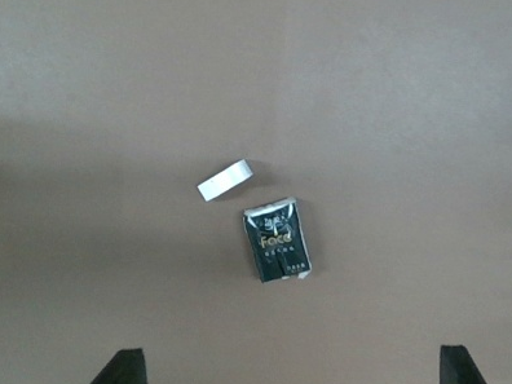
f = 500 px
- For alignment with the teal packet at column 273, row 224, would you move the gripper left or right?
- left
- I need the approach-axis distance from the fingertips to the teal packet at column 273, row 224. Report lengths in m.
- approx. 0.326 metres
